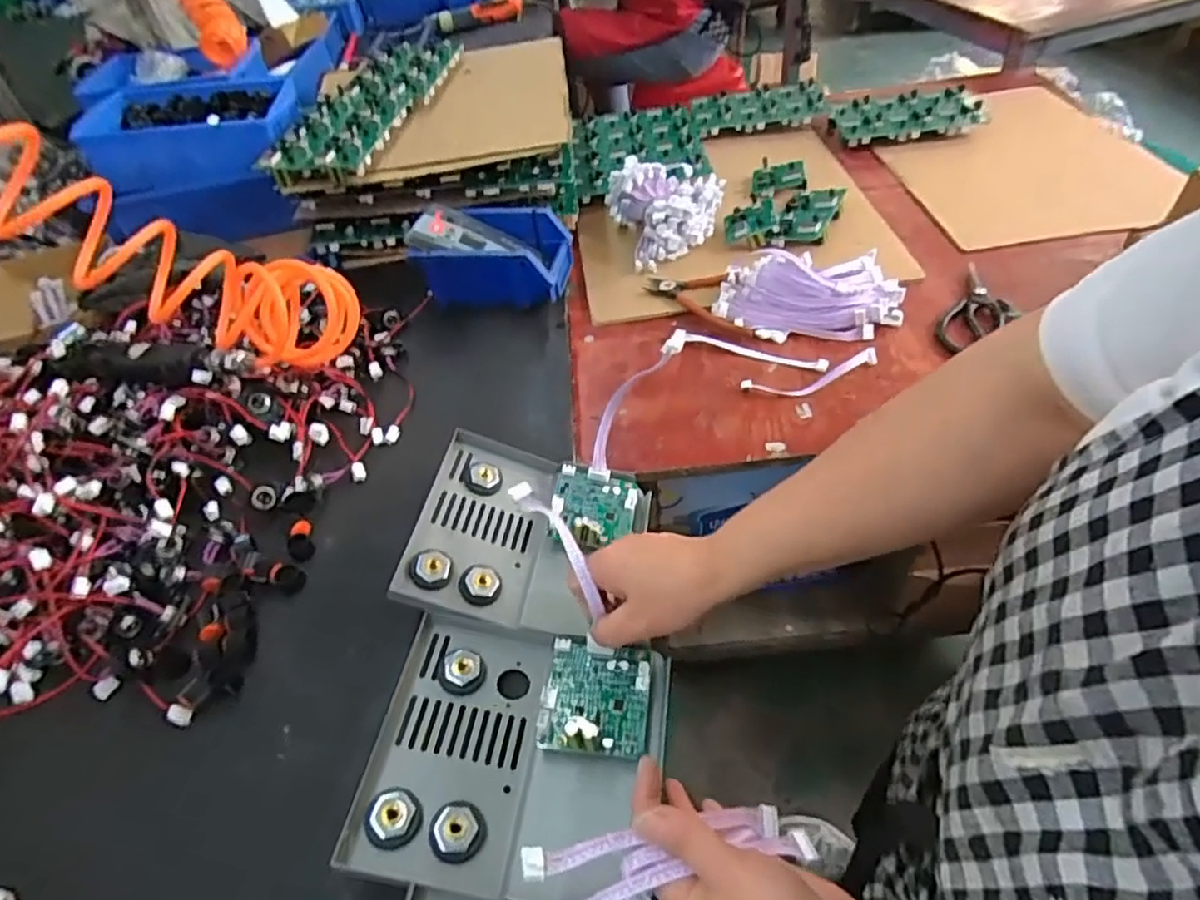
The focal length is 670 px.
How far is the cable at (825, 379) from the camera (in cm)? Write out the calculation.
Edges: (741, 390), (876, 356)
True size ≈ 13.7 cm
Apparent size = √((876 − 741)² + (390 − 356)²) = 139 px
Distance from the camera = focal length × true size / apparent size = 670 × 13.7 / 139 = 66.0 cm
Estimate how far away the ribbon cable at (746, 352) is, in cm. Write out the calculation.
Edges: (666, 340), (827, 360)
True size ≈ 17.0 cm
Apparent size = √((827 − 666)² + (360 − 340)²) = 162 px
Distance from the camera = focal length × true size / apparent size = 670 × 17.0 / 162 = 70.3 cm
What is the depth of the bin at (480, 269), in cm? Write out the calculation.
Edges: (408, 258), (572, 258)
True size ≈ 18.7 cm
Apparent size = 572 − 408 = 164 px
Distance from the camera = focal length × true size / apparent size = 670 × 18.7 / 164 = 76.4 cm
